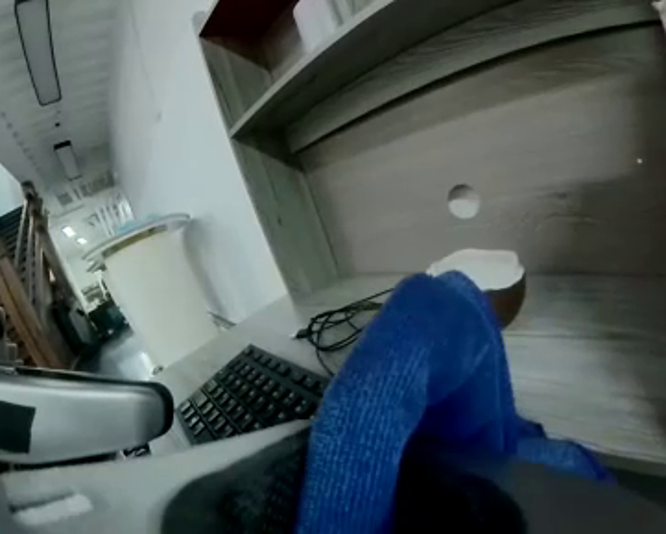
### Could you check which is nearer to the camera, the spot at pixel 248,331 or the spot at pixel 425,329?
the spot at pixel 425,329

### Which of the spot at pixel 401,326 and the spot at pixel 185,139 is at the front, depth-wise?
the spot at pixel 401,326

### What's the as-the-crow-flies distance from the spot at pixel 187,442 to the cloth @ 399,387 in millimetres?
around 288mm

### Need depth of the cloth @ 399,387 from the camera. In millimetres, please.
around 72mm

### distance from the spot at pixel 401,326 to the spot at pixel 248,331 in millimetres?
around 442mm

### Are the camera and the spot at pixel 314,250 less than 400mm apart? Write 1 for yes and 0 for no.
0

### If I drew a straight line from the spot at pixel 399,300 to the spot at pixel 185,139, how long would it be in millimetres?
around 1333mm

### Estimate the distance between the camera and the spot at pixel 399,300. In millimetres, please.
around 96mm

